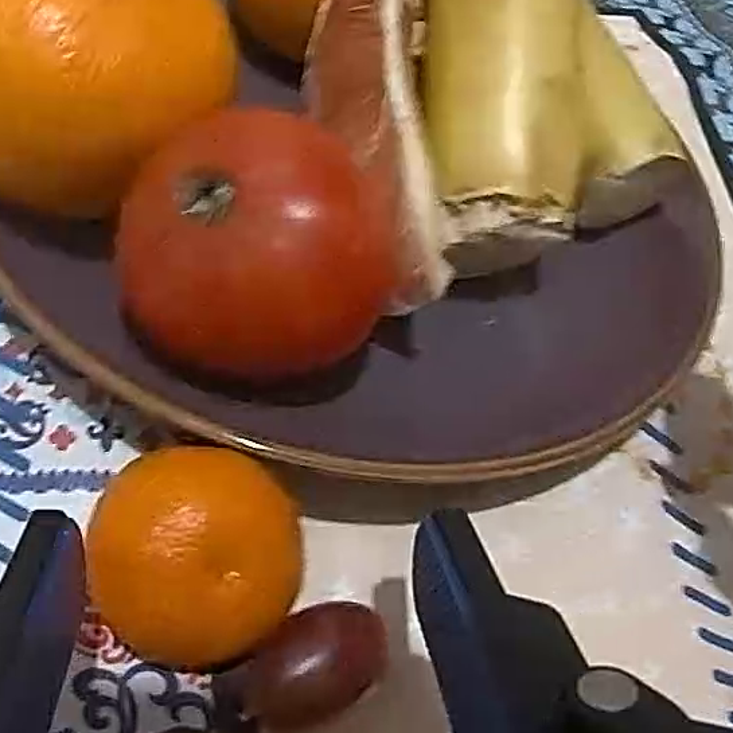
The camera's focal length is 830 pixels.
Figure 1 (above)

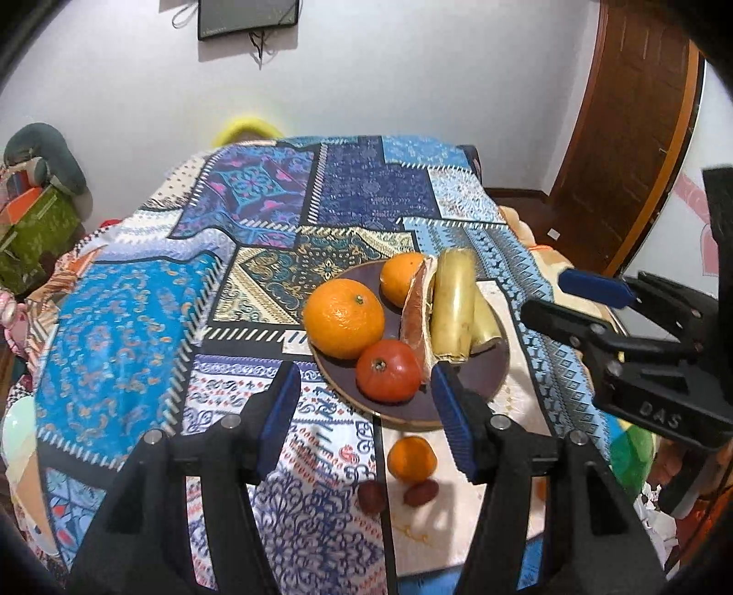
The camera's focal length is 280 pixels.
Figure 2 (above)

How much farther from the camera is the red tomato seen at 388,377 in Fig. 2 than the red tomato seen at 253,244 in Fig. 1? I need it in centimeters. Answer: 6.0
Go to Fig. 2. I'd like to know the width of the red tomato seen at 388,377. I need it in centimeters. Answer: 4.9
